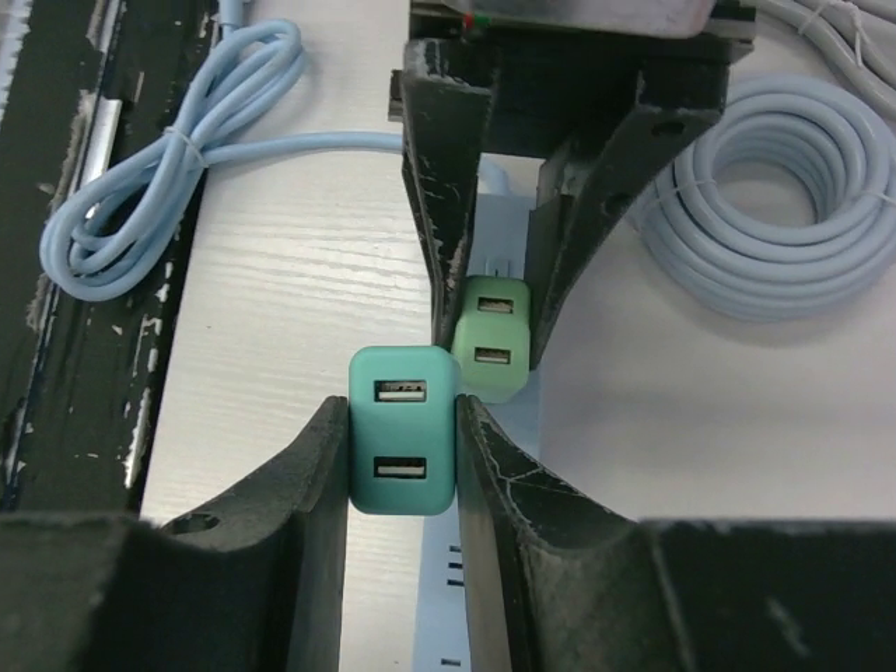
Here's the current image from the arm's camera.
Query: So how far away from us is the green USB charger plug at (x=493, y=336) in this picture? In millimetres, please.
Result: 207 millimetres
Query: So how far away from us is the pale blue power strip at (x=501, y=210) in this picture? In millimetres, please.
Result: 266 millimetres
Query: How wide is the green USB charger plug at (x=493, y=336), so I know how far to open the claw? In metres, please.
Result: 0.026 metres
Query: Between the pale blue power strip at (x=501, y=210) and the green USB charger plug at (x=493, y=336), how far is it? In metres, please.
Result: 0.082 metres
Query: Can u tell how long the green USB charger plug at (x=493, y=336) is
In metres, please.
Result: 0.044 metres
